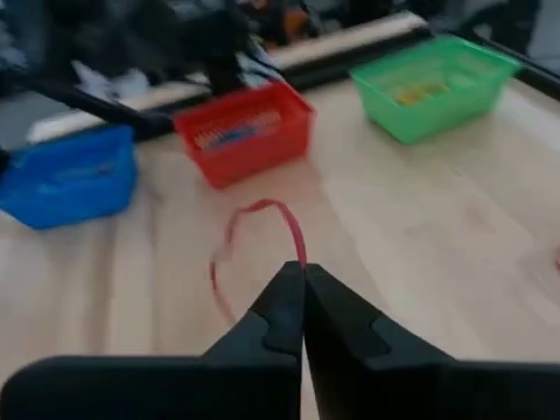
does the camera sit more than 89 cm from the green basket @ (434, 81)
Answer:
No.
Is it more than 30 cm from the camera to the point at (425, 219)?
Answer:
Yes.
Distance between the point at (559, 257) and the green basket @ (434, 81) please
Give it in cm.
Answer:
30
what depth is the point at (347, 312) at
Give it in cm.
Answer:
7
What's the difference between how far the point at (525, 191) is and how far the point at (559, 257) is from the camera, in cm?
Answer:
5
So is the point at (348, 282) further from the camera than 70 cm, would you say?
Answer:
No.
